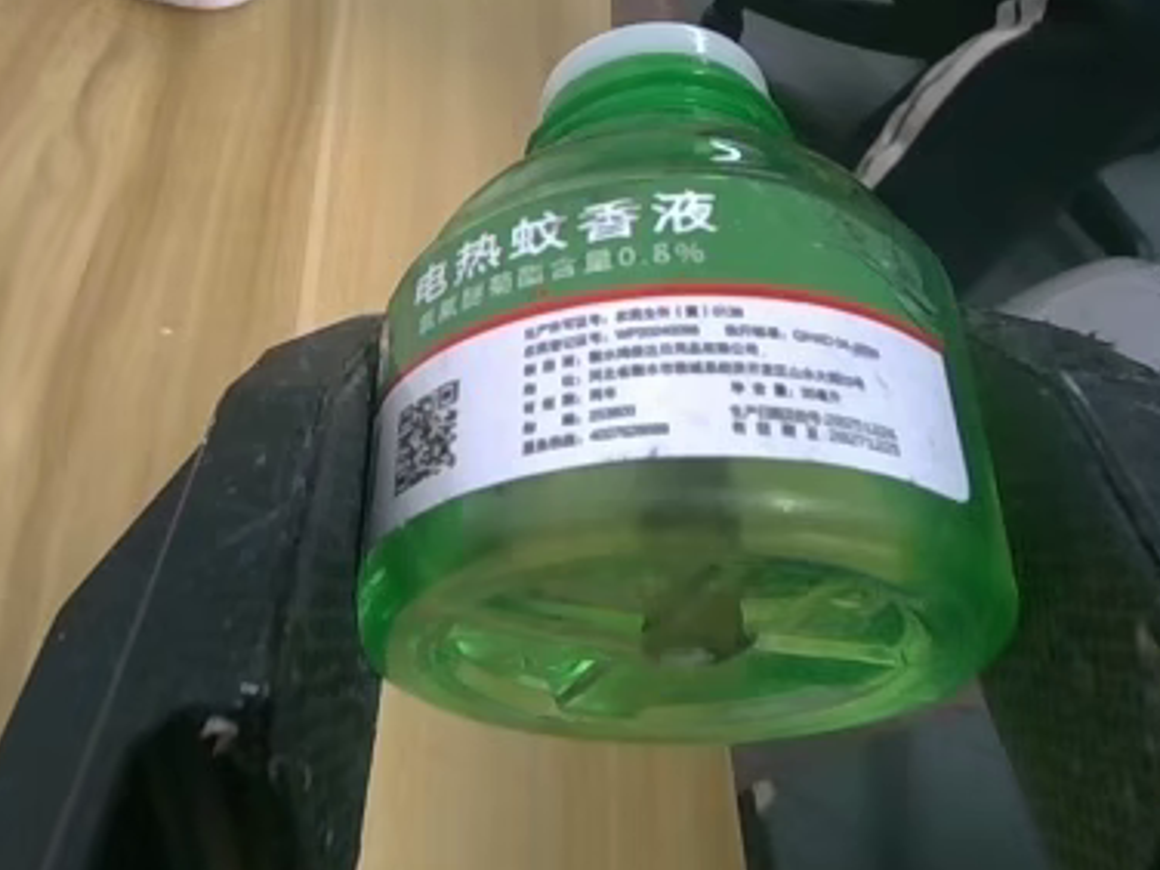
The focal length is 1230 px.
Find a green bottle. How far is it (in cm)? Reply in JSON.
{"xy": [680, 405], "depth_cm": 6.6}
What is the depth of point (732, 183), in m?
0.077
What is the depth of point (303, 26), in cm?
40.2
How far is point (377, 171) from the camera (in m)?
0.363
